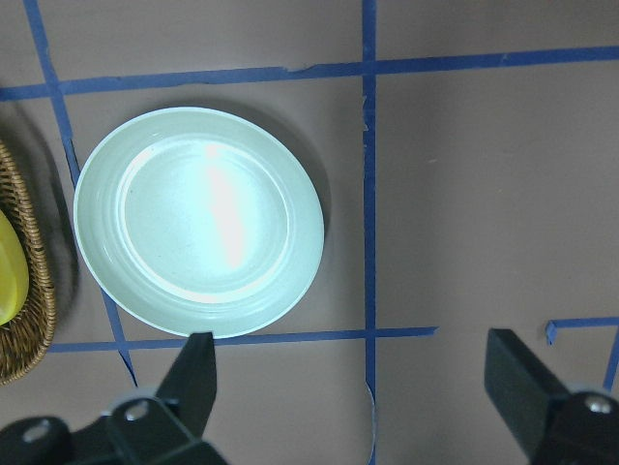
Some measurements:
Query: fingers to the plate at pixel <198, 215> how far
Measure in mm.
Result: 246 millimetres
